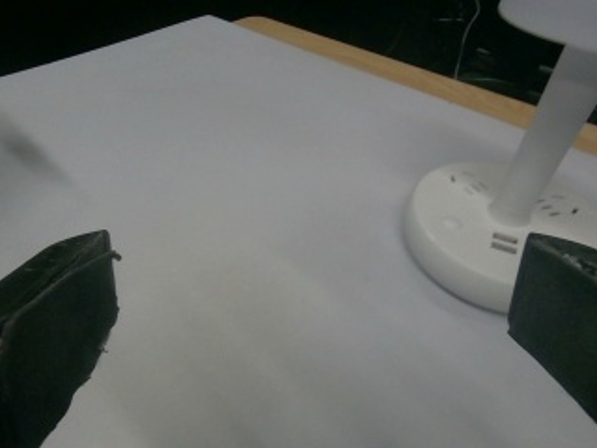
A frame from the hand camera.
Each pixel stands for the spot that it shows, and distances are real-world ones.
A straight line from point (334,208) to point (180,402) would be seventeen centimetres long.
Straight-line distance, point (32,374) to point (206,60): forty-nine centimetres.
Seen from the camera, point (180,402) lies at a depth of nineteen centimetres.
